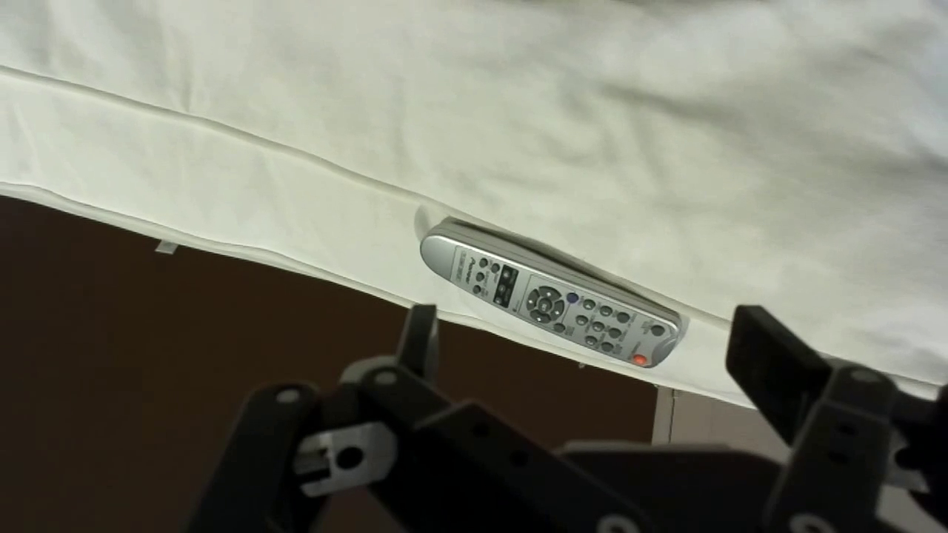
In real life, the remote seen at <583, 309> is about 165 mm long.
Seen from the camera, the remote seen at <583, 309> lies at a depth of 326 mm.
